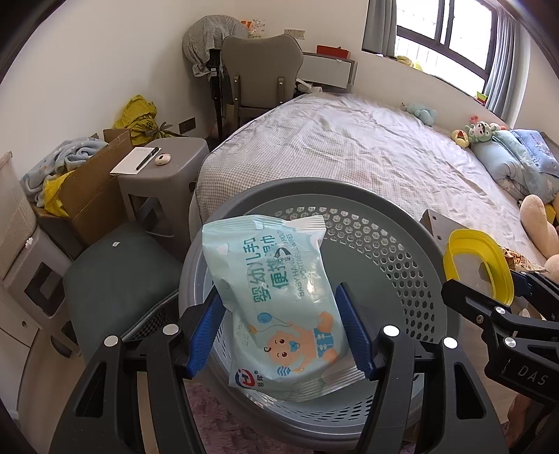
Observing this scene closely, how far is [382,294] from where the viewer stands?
273mm

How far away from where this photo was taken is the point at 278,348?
0.285 feet

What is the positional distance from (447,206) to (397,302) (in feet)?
1.324

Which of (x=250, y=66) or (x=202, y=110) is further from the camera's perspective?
(x=202, y=110)

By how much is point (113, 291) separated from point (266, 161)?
0.511 m

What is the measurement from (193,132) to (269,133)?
3.654 ft

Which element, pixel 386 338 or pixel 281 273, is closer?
pixel 386 338

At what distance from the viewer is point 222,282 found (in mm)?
97

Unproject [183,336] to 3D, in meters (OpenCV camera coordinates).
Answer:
(-0.037, 0.038, 0.071)

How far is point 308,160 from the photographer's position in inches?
20.20

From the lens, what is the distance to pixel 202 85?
1.177 metres

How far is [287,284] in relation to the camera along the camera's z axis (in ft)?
0.308

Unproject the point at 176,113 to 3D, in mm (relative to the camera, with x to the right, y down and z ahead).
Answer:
(-690, -829, 1131)

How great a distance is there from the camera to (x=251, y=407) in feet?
0.307

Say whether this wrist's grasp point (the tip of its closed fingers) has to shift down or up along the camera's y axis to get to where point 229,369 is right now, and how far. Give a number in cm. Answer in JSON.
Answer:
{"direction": "down", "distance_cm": 4.3}

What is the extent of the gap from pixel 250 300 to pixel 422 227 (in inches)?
8.57

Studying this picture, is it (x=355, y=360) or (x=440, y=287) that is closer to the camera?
(x=355, y=360)

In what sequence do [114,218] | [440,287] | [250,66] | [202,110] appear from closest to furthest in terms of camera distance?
1. [440,287]
2. [114,218]
3. [250,66]
4. [202,110]

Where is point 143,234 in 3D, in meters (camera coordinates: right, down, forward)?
(-0.423, -0.011, 0.565)

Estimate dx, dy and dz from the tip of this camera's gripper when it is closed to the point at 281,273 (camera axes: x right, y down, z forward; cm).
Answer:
(0.1, -1.9, -3.5)

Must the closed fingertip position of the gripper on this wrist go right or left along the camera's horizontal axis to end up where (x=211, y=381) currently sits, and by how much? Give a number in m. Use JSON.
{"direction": "left", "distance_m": 0.040}

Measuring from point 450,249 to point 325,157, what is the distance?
45.7 centimetres

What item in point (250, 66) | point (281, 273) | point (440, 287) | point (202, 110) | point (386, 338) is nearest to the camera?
point (386, 338)

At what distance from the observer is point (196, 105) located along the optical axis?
1250 millimetres

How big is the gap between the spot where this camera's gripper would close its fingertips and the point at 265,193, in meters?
0.122

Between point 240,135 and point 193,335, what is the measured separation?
0.651m

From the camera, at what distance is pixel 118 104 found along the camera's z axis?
70.4 centimetres
